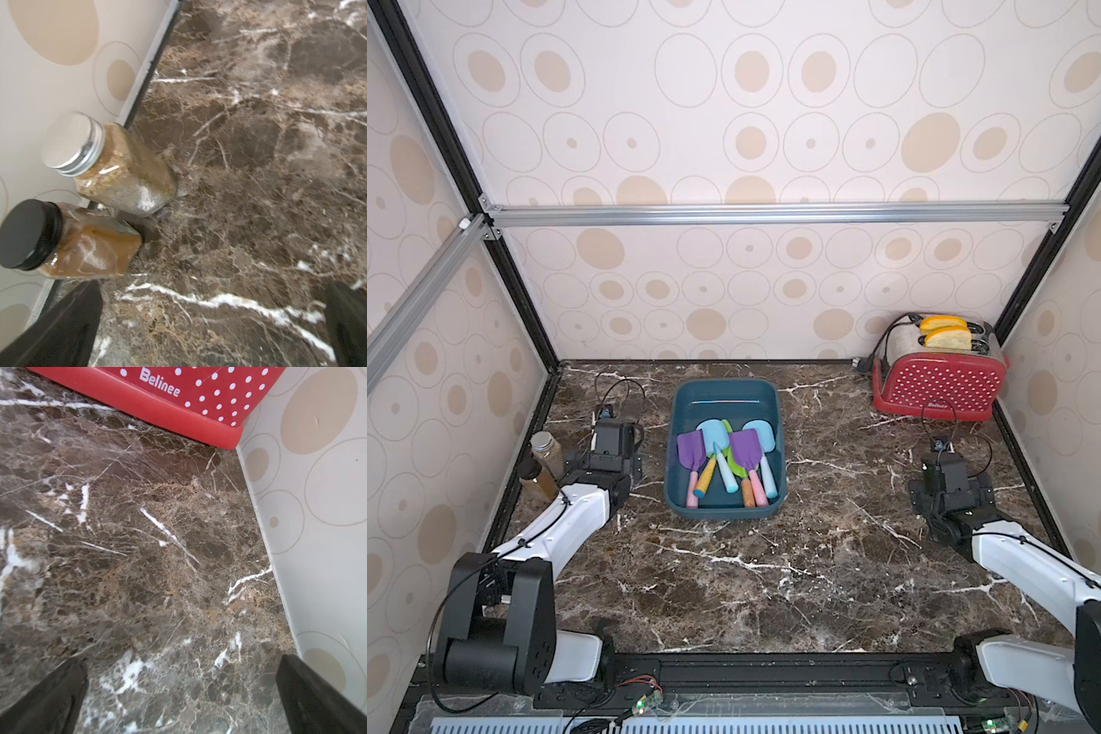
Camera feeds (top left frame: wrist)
Please estimate the fingertips' distance from the black-capped jar at [75, 240]. Reply in plain English.
=> Straight-line range from the fingertips to the black-capped jar at [75, 240]: 12.5cm.
Along the gripper frame's vertical axis, how far is the silver-capped jar at [115, 164] from where the gripper points? Use a full sentence.
=> In the end effector frame, the vertical misalignment between the approach axis and the silver-capped jar at [115, 164] is 0.6cm up.
By how much should the gripper move forward to bring its tips level with the silver-capped jar at [115, 164]? Use a full sentence.
=> The approach-axis offset between the TCP and the silver-capped jar at [115, 164] is 9.1cm.
how much to nudge the hand left or right for the silver-capped jar at [115, 164]
Use a full sentence.
=> Centering the tool tip on the silver-capped jar at [115, 164] calls for a sideways translation of 7.1cm to the left.
